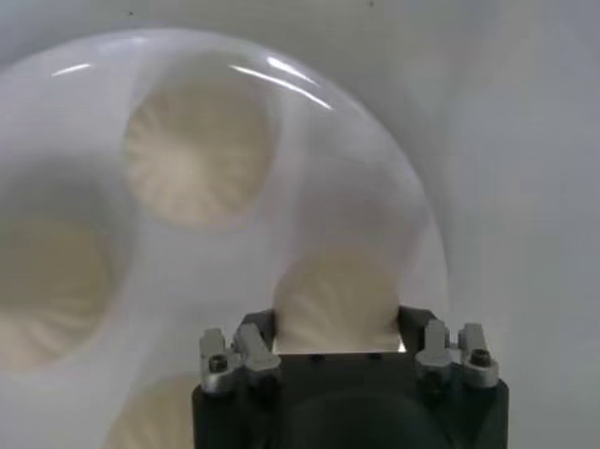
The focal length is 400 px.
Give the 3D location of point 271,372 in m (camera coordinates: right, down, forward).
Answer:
(-0.010, 0.055, 0.150)

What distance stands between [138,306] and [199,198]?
0.080 meters

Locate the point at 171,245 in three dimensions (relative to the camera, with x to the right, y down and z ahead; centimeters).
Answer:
(-7.8, 1.3, 25.3)

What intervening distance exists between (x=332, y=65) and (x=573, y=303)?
0.255 meters

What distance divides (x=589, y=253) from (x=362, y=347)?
215 mm

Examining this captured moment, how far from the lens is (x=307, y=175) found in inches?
10.16

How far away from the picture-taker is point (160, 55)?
230 mm

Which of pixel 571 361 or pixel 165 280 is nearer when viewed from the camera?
pixel 165 280

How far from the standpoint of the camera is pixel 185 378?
10.05 inches

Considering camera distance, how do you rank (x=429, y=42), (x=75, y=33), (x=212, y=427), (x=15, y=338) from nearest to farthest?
(x=212, y=427) → (x=15, y=338) → (x=75, y=33) → (x=429, y=42)

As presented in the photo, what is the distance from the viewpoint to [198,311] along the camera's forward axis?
0.844 ft

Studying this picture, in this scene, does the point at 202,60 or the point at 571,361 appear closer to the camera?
the point at 202,60

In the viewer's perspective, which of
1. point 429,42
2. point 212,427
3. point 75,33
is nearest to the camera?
point 212,427

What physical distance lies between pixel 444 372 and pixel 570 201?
0.738 ft

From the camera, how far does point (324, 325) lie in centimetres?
21.6

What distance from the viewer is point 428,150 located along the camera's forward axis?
0.279 m

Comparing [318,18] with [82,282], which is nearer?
[82,282]

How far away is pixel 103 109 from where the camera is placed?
23.3cm

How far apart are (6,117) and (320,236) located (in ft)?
0.605

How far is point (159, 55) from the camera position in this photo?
0.230 metres

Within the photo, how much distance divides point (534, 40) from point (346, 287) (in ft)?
0.782

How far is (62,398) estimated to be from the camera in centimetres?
24.5

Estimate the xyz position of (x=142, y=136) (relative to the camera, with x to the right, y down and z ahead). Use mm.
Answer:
(-84, -47, 222)
